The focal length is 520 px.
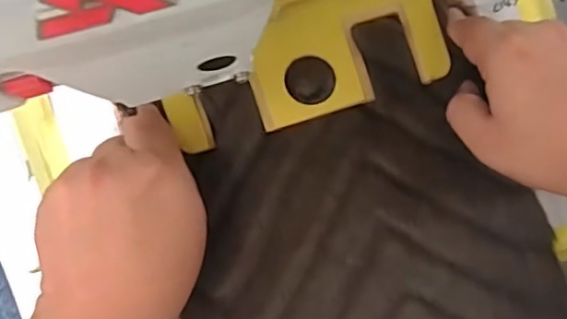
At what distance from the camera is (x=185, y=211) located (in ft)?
0.970

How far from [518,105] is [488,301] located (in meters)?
0.130

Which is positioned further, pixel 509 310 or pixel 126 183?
pixel 509 310

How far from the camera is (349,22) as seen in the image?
0.345 meters

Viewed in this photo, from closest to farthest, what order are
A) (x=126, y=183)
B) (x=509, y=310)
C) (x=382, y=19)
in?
1. (x=126, y=183)
2. (x=509, y=310)
3. (x=382, y=19)

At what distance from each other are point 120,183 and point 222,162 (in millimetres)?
74

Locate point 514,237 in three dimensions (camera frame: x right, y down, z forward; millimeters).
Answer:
(150, 50, 313)

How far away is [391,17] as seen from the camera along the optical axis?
34.4 centimetres

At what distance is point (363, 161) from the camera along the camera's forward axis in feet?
1.079

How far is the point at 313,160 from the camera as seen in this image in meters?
0.330

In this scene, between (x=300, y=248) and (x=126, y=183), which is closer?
(x=126, y=183)

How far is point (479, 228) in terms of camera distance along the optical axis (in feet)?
1.043

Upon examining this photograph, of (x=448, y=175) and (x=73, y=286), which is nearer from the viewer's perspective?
(x=73, y=286)

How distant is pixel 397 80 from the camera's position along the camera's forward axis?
33.9cm

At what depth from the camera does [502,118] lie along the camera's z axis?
0.275m

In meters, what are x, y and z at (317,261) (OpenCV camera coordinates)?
(0.022, 0.065, 0.327)

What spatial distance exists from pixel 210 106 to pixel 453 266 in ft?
0.607

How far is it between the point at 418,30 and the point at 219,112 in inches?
5.42

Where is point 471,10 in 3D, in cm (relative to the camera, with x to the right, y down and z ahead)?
(12.8, -10.1, 34.7)

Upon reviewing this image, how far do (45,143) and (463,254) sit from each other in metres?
0.274

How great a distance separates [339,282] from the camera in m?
0.323

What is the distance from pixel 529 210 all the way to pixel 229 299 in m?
0.201

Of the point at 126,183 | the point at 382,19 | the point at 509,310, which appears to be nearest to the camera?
the point at 126,183
